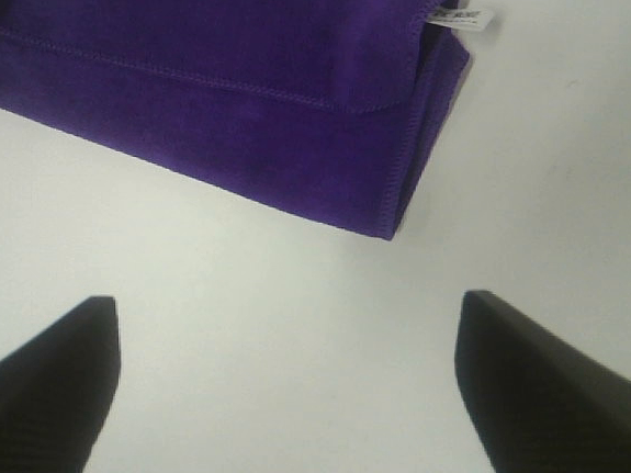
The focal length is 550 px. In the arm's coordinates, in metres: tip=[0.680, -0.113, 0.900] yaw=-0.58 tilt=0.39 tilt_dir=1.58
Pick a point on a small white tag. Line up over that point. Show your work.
Small white tag: at (474, 20)
Where the gripper would land: (349, 239)
Gap right in the image ≈ 0.057 m
Gap up in the image ≈ 0.105 m
Image right, in the arm's axes = (cos(yaw), sin(yaw)) = (cos(-0.58), sin(-0.58)) = (0.836, -0.548)
Image up, in the arm's axes = (-sin(yaw), cos(yaw)) = (0.548, 0.836)
Move = gap right * image right + gap up * image up = 0.057 * (0.836, -0.548) + 0.105 * (0.548, 0.836) = (0.105, 0.057) m
Target = tip + move = (0.680, -0.113) + (0.105, 0.057) = (0.785, -0.056) m
Length of the move = sqrt(0.105^2 + 0.057^2) = 0.119 m
Already lined up (within 0.02 m)? 0.119 >= 0.02, so no
